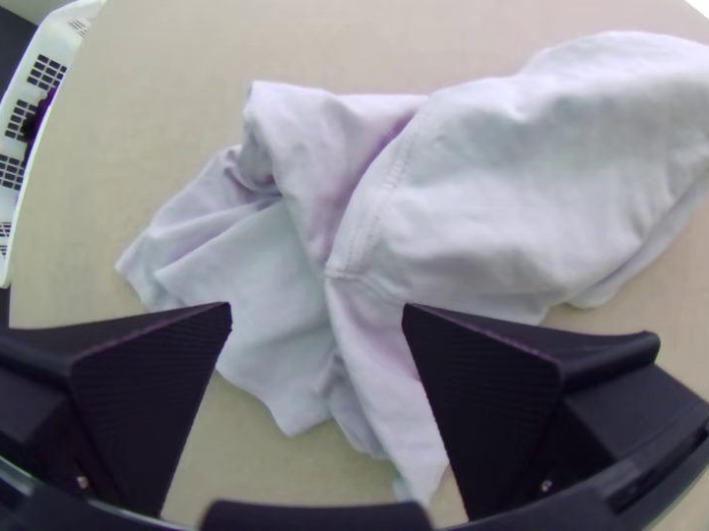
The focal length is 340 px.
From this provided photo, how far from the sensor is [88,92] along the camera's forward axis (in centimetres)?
28.4

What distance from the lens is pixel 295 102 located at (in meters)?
0.152

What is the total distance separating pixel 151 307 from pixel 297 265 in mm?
149

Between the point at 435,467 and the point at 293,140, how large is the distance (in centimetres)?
20.4

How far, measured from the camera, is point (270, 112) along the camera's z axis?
0.490 feet

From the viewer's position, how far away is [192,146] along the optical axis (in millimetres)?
243

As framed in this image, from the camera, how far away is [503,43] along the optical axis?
191 millimetres

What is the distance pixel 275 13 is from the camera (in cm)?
22.7

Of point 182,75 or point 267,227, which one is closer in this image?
point 267,227

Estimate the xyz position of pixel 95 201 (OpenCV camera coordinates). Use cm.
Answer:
(-27.0, -6.0, 27.3)

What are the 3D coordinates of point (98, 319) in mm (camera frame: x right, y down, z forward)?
(-258, 65, 273)

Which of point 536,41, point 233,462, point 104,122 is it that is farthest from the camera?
point 104,122

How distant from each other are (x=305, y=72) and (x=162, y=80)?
0.157m

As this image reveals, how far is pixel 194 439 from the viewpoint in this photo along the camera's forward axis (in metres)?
0.249

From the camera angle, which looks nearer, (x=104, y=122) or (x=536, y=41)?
(x=536, y=41)

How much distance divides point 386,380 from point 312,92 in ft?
0.507

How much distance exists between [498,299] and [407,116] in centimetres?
11.1

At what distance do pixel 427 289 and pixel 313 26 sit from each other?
8.69 inches

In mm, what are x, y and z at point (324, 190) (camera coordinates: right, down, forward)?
(-15, -38, 166)

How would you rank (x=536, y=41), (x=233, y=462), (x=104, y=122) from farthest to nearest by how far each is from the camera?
(x=104, y=122)
(x=233, y=462)
(x=536, y=41)

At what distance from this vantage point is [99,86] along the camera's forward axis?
27.8 centimetres

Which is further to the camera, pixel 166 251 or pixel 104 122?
pixel 104 122

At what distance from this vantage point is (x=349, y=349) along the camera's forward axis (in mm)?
169
